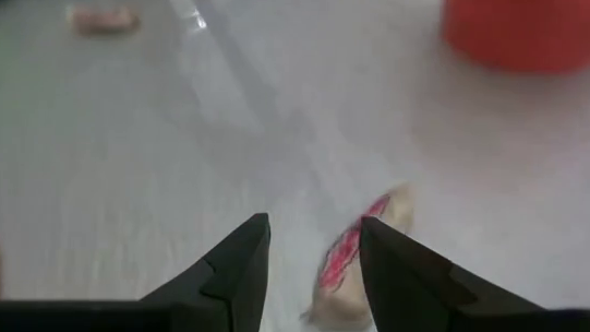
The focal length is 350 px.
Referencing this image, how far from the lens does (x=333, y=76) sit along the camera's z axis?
24.8cm

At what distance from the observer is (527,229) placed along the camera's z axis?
0.166 m

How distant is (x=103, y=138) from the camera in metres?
0.247

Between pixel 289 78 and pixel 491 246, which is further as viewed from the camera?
pixel 289 78

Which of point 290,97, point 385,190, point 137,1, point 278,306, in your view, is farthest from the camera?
point 137,1

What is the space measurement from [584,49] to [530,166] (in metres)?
0.083

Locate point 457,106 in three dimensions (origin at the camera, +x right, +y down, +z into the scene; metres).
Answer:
(0.097, -0.036, 0.216)

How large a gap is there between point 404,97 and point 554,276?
0.123 m

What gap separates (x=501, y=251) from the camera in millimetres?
162

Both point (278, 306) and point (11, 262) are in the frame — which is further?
point (11, 262)

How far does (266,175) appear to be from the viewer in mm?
207

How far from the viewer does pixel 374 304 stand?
9.2cm

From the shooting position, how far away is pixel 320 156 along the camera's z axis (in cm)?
20.9

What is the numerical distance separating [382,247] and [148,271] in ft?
0.456

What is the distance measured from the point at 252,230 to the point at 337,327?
0.083 meters

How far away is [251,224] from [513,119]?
0.179 m

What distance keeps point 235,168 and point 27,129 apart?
181mm

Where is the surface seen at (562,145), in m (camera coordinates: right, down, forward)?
(0.140, -0.011, 0.190)

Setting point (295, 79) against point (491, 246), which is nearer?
point (491, 246)

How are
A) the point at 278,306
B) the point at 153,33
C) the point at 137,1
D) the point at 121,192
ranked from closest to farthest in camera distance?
the point at 278,306 → the point at 121,192 → the point at 153,33 → the point at 137,1

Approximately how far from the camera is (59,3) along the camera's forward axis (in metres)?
0.391

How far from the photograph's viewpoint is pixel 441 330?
63mm

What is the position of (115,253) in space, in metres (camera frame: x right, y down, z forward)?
(-0.098, 0.048, 0.189)
